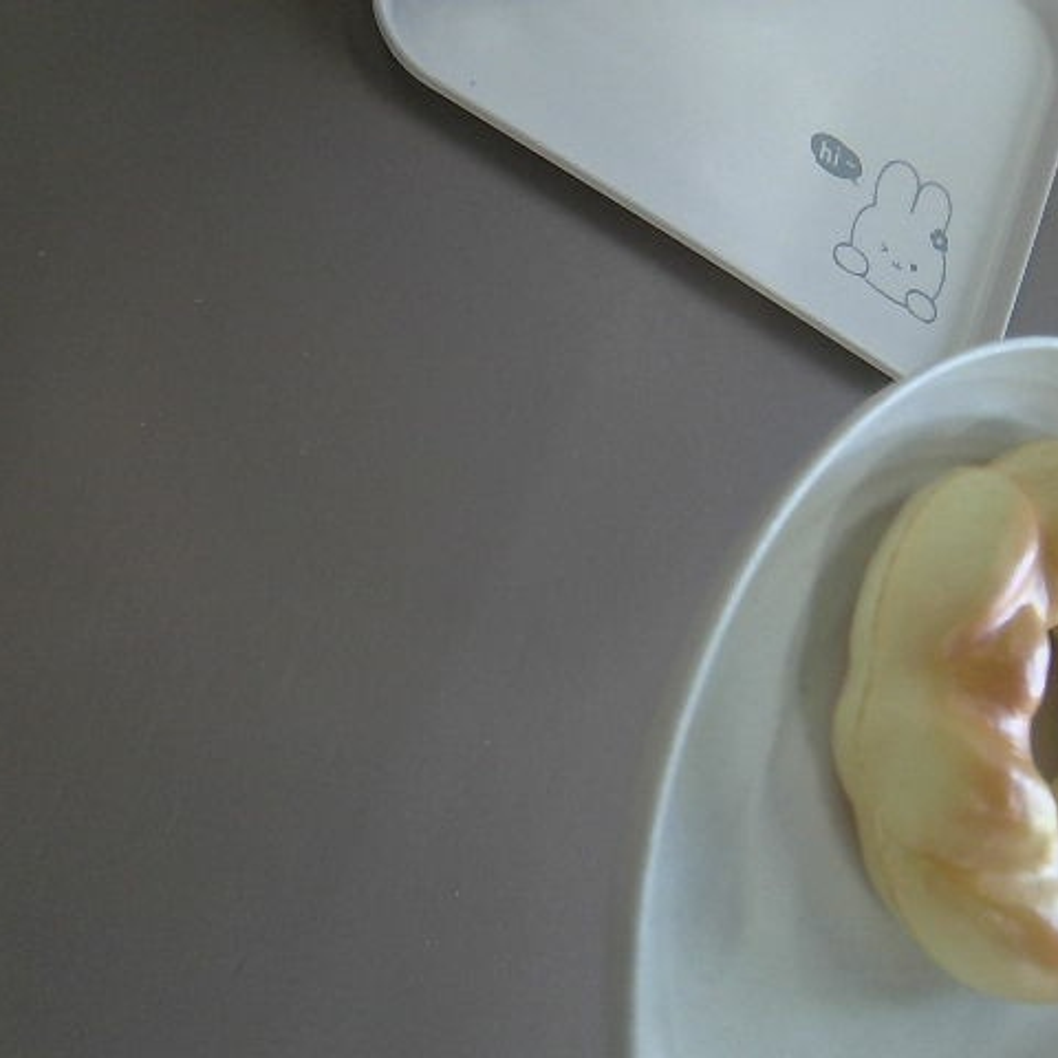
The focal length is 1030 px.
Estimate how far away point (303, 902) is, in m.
0.34
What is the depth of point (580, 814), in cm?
38.1
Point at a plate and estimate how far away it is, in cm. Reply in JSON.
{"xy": [768, 948], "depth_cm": 16.7}
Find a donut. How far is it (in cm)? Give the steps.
Position in the image: (1052, 891)
Edge pixels: (1023, 446), (1023, 999)
Size in the image = 999 − 446 = 553 px
Physical size ≈ 9.4 cm
Distance from the camera = focal length × physical size / size in the image = 1030 × 9.4 / 553 = 17.5 cm
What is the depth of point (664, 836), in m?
0.16
